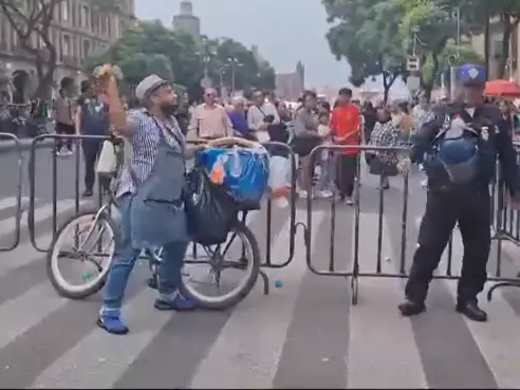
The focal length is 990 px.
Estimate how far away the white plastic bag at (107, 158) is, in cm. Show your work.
Endpoints: (109, 140), (102, 175)
Actual span ≈ 30.9 cm
Span in pixels = √((109 - 102)² + (175 - 140)²) = 36 px
Distance = focal length × actual span / span in pixels = 990 × 30.9 / 36 = 849.8 cm
